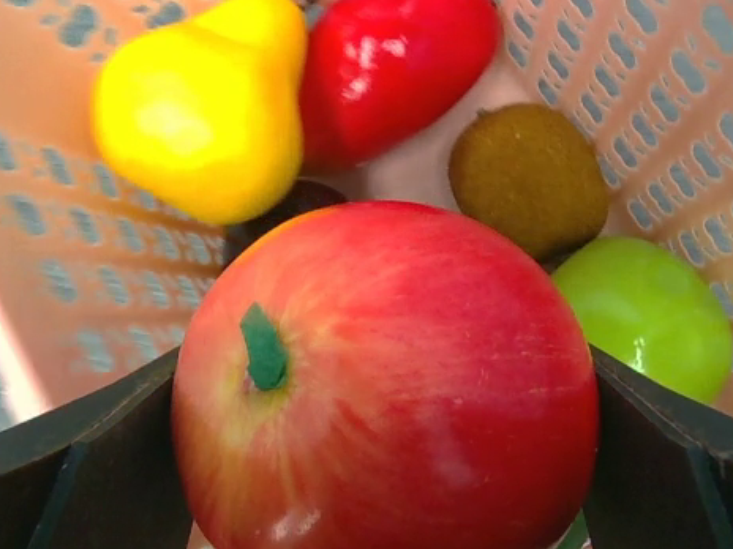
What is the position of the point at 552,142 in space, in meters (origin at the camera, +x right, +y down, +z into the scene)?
(0.073, -0.052, 0.240)

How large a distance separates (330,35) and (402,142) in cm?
5.2

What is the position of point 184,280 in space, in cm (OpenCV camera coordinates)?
(-6.5, 0.2, 22.5)

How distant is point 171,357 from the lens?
5.19 inches

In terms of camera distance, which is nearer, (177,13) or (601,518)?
(601,518)

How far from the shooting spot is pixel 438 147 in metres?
0.279

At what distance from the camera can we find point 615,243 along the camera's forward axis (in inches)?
8.57

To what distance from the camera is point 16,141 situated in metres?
0.182

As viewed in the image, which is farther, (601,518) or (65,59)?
(65,59)

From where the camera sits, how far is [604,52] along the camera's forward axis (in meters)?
0.198

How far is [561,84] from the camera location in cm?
24.2

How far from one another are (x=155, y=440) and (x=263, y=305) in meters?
0.034

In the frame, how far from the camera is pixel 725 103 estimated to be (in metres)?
0.154

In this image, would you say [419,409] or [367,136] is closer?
[419,409]

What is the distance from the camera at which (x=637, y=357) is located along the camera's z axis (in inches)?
7.50

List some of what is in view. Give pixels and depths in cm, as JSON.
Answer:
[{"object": "brown kiwi", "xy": [530, 177], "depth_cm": 23.9}, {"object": "red apple", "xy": [383, 406], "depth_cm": 8.6}, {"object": "yellow pear", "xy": [202, 106], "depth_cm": 19.1}, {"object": "red fruit", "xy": [390, 49], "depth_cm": 23.2}, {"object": "green fruit", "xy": [645, 313], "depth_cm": 19.5}]

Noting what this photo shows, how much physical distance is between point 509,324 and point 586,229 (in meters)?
0.160
